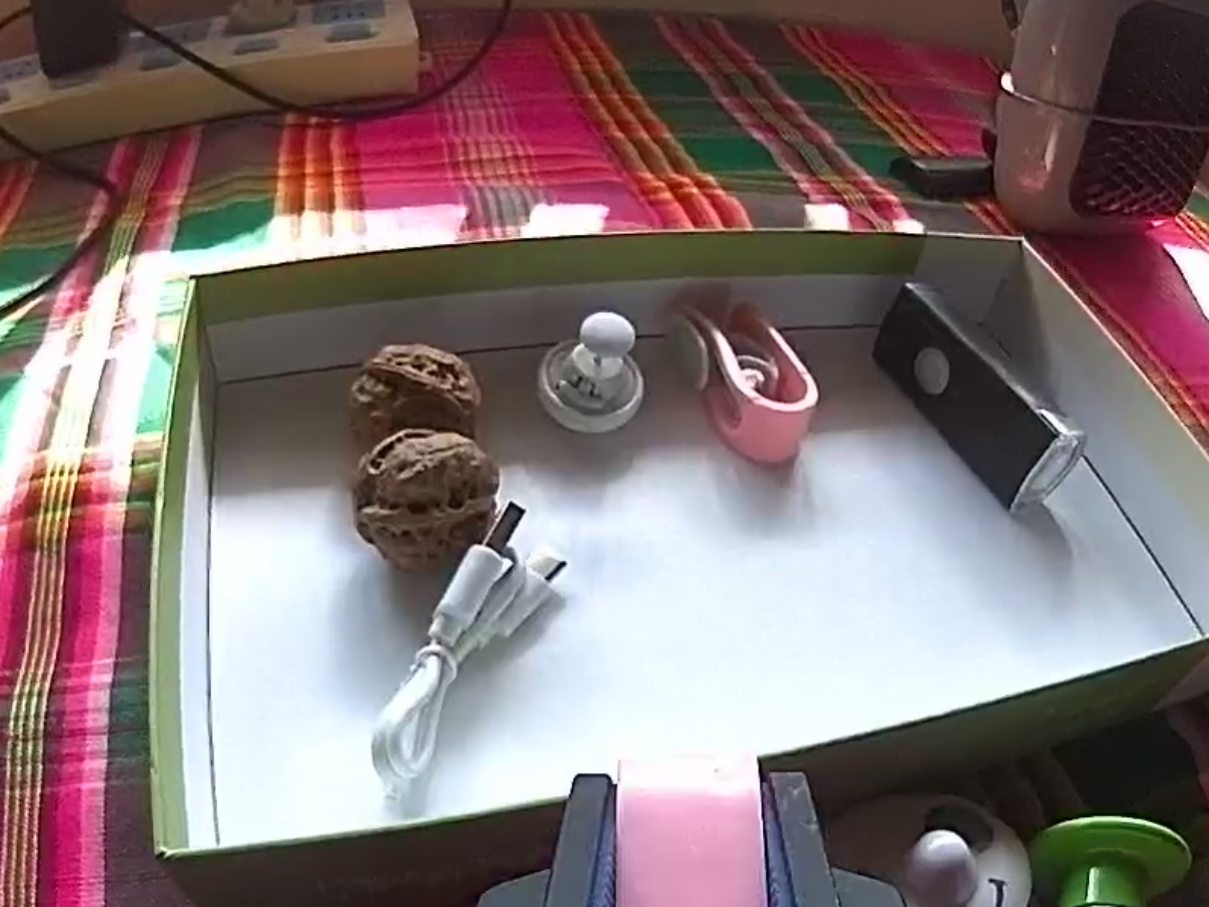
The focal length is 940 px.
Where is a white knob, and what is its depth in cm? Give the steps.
Pixel: (595, 378)
Edges: (566, 343), (632, 416)
Size in pixels = √((632 − 566)² + (416 − 343)²) = 98 px
True size ≈ 2.4 cm
Distance = focal length × true size / size in pixels = 940 × 2.4 / 98 = 23.0 cm
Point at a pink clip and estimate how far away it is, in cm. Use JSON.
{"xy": [754, 386], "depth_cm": 22.7}
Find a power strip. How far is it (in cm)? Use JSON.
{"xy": [155, 82], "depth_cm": 30.2}
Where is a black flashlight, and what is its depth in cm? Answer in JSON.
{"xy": [982, 416], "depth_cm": 23.8}
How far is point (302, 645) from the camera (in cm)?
17.8
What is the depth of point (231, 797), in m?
0.155
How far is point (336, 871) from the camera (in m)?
0.129
